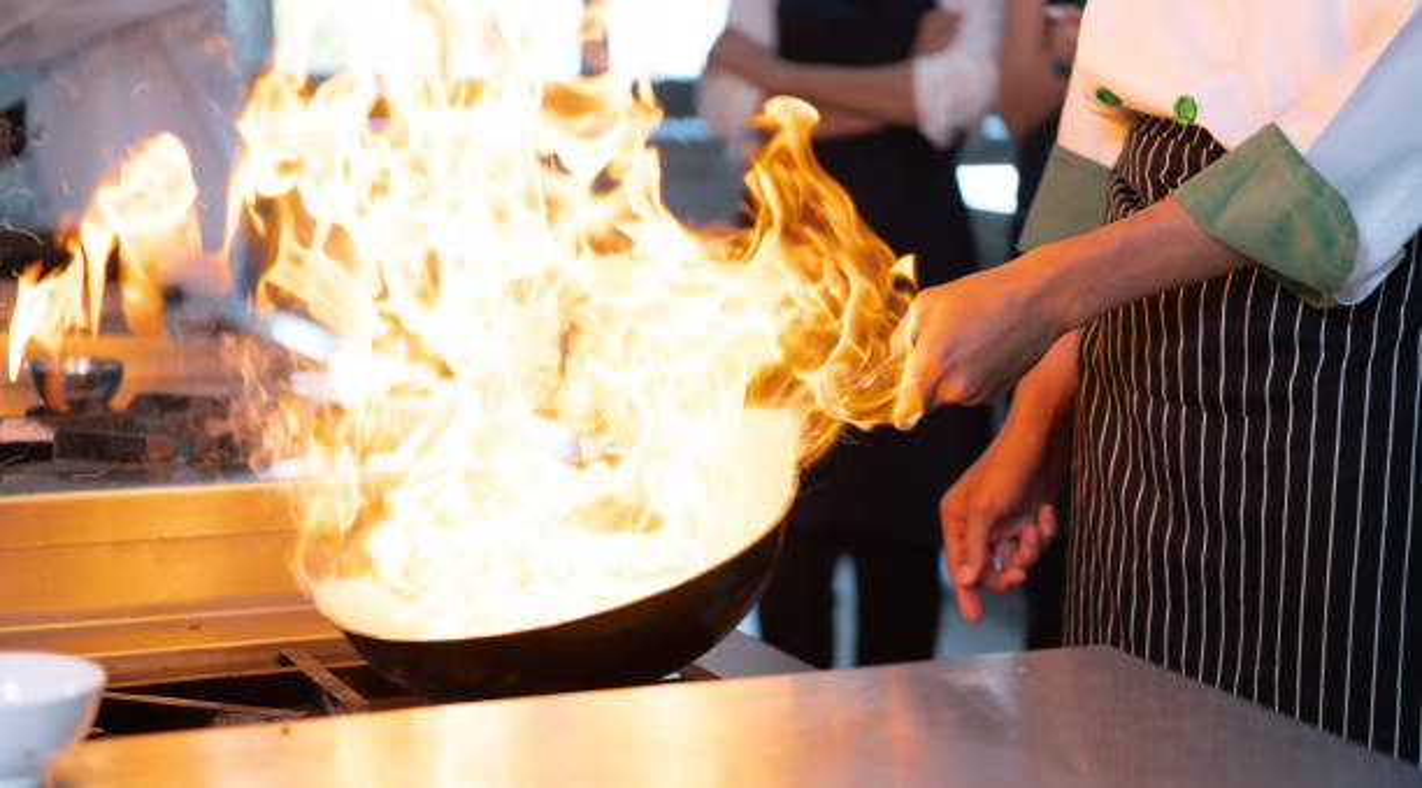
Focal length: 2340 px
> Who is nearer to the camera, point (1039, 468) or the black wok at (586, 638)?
black wok at (586, 638)
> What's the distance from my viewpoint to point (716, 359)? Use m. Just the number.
1.89
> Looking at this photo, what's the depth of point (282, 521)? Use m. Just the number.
2.07
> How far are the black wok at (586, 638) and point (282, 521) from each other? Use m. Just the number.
0.53
